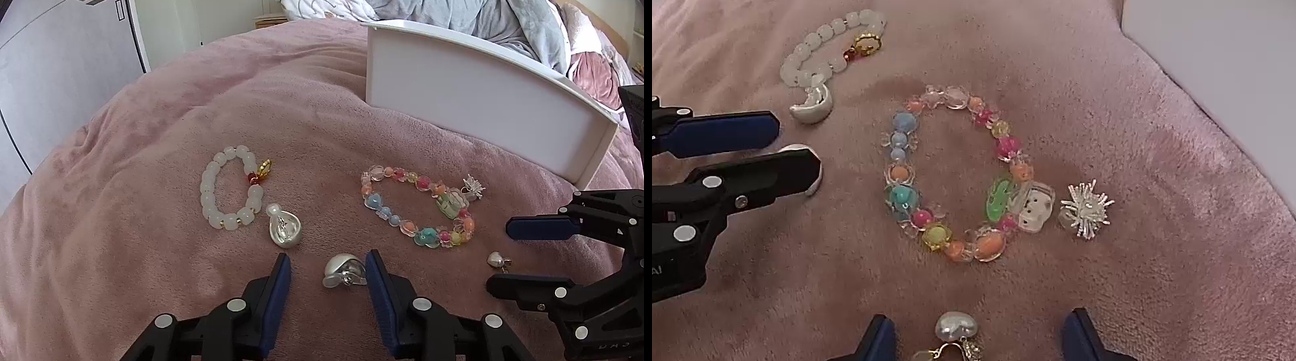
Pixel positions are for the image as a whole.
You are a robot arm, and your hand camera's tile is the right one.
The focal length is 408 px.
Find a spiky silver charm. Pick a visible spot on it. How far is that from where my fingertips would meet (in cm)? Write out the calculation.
Where the fingertips would meet: pixel (983, 328), depth: about 12.9 cm
Spiky silver charm: pixel (1085, 210), depth: about 14.4 cm
Forward = object depth - fingertip depth = 14.4 - 12.9 = 1.5 cm
Right of the fingertips: about 3.7 cm
Down from the fingertips: about -3.9 cm
Straight-line distance = sqrt(forward^2 + right^2 + down^2) = sqrt(1.5^2 + 3.7^2 + (-3.9)^2) = 5.6 cm
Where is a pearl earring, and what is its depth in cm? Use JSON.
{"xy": [953, 339], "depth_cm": 12.1}
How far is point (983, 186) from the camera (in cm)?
15.6
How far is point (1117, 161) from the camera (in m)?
0.156
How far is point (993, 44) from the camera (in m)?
0.204
